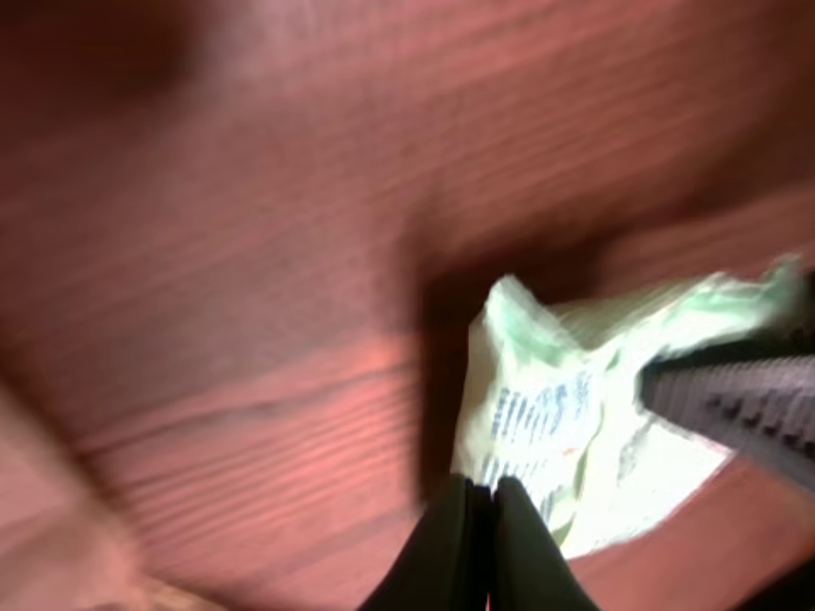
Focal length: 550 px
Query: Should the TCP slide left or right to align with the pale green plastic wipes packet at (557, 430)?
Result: right
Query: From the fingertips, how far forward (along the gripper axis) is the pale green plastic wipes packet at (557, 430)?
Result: about 66mm
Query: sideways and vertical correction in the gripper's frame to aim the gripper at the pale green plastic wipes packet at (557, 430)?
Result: right 25mm and down 37mm
